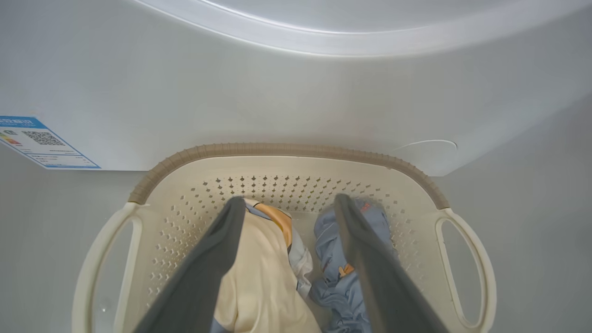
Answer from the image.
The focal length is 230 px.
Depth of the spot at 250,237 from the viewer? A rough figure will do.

23 centimeters

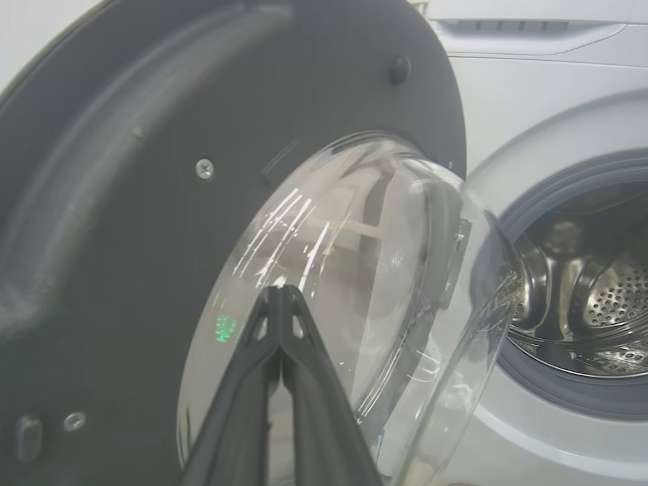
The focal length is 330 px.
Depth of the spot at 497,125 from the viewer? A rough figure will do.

38 centimeters

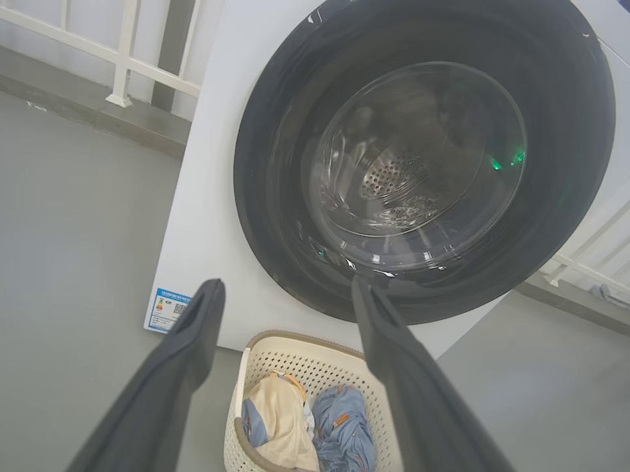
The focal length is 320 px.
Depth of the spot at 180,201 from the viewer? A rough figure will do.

43 centimeters

